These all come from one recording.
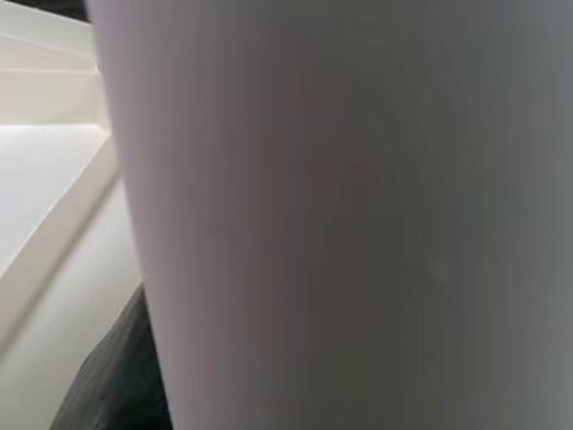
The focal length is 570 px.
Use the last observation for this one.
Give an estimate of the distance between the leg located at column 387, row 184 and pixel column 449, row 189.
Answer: ~0.6 cm
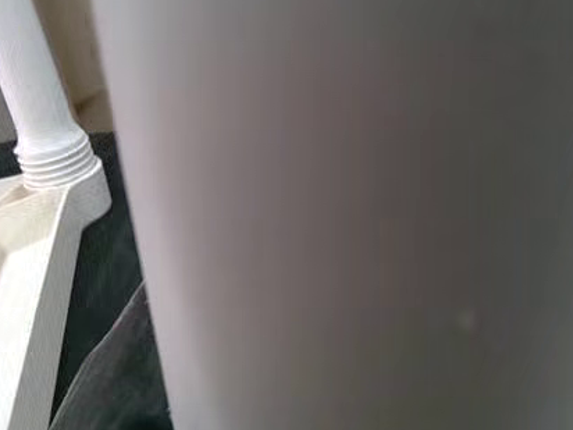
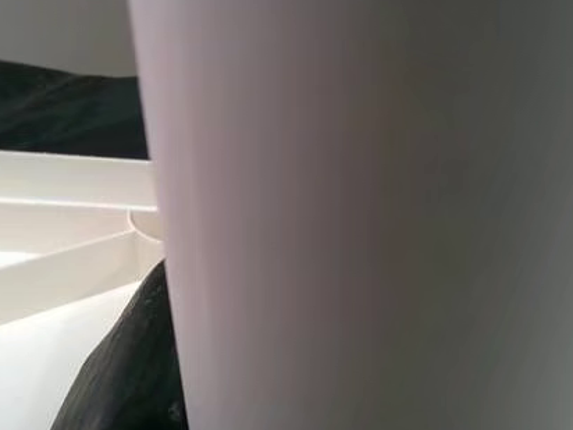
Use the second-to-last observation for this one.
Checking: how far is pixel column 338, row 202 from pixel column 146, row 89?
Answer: My estimate is 2.0 cm.
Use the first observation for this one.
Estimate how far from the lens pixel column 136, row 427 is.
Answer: Around 6.1 cm.
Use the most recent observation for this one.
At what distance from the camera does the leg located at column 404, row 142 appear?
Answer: Somewhere near 4.8 cm.
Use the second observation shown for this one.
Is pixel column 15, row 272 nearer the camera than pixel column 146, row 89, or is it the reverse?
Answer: Pixel column 146, row 89 is closest.
